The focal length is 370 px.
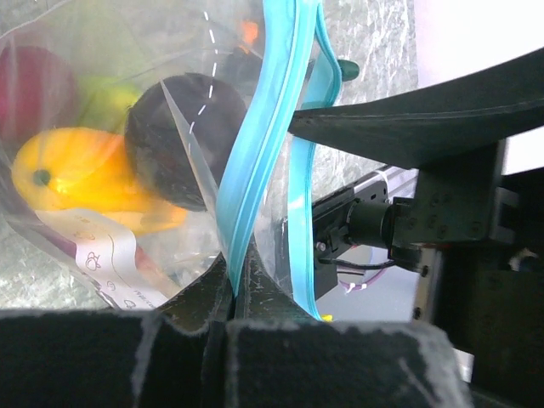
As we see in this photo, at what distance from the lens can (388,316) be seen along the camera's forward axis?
66.2 cm

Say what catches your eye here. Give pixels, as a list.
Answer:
- zipper [266,145]

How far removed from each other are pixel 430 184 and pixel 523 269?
5.4 centimetres

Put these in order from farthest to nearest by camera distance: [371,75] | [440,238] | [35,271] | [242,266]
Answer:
[371,75] → [35,271] → [440,238] → [242,266]

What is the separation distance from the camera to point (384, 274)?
63.6 cm

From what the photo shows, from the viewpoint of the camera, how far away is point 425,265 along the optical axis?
6.87 inches

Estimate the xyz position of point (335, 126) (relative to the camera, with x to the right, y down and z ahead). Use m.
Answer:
(0.026, -0.033, 0.156)

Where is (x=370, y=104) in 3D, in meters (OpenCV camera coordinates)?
(0.039, -0.039, 0.147)

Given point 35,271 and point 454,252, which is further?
point 35,271

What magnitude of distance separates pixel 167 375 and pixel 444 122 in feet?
0.428

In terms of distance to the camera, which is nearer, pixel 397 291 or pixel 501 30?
pixel 501 30

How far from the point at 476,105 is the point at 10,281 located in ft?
0.970

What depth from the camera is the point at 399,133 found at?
5.93 inches

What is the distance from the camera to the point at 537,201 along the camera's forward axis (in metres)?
0.142

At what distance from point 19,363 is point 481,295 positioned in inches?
5.87

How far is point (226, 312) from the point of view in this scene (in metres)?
0.081

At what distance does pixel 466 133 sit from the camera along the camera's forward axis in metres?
0.141

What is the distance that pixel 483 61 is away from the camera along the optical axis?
60.5cm
